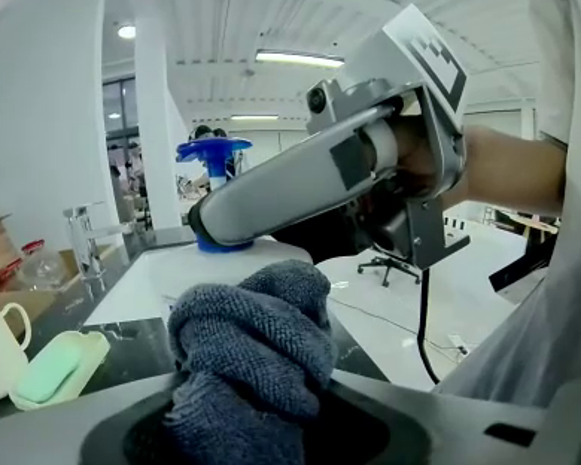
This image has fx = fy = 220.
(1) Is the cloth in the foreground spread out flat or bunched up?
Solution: bunched up
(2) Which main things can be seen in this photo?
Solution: A cloth, a pump dispenser, a hand-held gripper with a person's arm, a tap, a soap dish, a dark countertop and a wheeled chair base can be seen.
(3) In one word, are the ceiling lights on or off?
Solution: On
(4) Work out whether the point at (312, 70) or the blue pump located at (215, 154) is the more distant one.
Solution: point at (312, 70)
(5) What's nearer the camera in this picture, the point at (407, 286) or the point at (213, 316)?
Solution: point at (213, 316)
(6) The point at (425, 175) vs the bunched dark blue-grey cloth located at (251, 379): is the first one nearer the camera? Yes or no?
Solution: no
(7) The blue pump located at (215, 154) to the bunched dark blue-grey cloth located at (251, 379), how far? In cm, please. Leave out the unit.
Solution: 9.4
